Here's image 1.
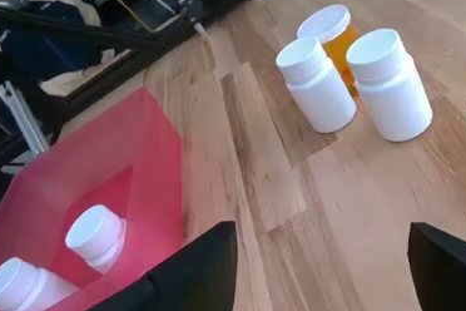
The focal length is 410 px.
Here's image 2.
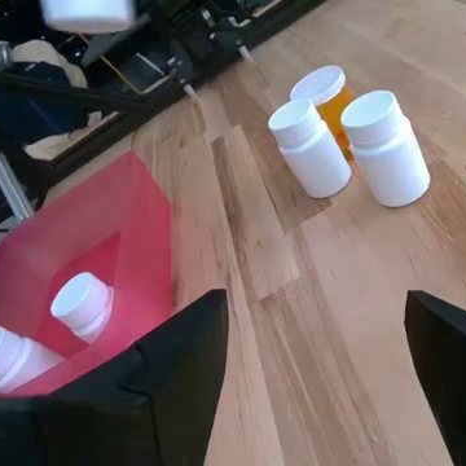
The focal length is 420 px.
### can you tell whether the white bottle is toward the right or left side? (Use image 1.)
right

